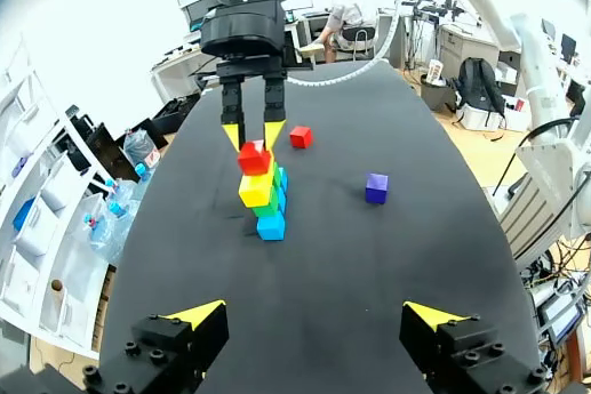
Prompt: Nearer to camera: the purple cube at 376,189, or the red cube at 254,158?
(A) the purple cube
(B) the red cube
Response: B

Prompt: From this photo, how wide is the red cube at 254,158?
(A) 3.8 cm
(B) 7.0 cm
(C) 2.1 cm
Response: A

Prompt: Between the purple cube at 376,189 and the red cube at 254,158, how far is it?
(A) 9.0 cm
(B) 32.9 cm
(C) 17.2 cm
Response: C

